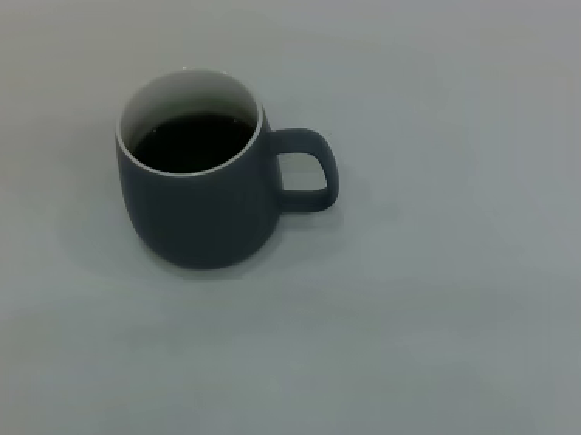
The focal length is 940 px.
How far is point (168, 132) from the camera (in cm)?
56.9
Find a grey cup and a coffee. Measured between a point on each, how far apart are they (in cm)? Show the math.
Grey cup: at (208, 219), depth ≈ 52.2 cm
Coffee: at (191, 144), depth ≈ 57.3 cm
Offset across the image ≈ 5.4 cm
Depth offset = 57.3 - 52.2 = 5.1 cm
Straight-line distance = √(offset across the image² + depth offset²) = √(5.4² + 5.1²) = 7.4 cm
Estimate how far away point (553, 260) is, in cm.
56.1
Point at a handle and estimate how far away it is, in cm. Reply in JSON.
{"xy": [298, 140], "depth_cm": 57.1}
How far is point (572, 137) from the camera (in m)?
0.604
